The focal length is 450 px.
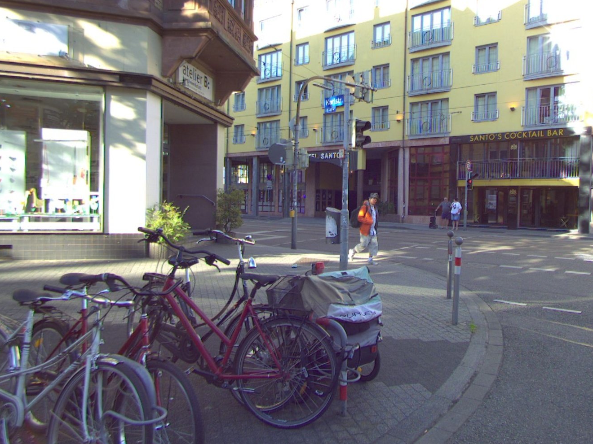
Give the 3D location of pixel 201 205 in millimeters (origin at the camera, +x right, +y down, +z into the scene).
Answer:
(-2592, -456, 12415)

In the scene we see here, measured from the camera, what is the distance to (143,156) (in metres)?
8.92

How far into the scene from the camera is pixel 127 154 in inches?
348

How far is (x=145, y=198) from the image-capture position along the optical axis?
353 inches

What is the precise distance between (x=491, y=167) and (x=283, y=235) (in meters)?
15.7

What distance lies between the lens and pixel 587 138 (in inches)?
848

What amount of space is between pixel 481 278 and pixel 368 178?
30.3 metres

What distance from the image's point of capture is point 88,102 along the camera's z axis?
11.0m

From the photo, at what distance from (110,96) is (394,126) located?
2264 centimetres

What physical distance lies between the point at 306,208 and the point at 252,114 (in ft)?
29.1

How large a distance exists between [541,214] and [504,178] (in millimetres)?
3471

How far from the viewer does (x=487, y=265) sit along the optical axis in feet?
32.3

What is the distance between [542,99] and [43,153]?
27626 millimetres

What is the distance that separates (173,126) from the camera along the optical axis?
12.5 m

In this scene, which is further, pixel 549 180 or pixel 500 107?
pixel 500 107

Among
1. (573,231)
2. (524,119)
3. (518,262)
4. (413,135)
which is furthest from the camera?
(413,135)

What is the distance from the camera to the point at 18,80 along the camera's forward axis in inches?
357

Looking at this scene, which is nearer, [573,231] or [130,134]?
[130,134]

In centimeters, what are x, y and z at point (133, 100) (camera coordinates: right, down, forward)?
(-314, -228, 883)

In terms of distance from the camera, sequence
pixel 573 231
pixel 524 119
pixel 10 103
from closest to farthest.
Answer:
pixel 10 103 → pixel 573 231 → pixel 524 119

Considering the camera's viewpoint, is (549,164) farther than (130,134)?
Yes

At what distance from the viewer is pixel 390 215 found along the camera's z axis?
2926cm

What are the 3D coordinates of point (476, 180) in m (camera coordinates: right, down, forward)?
(10.43, -2.30, 25.00)
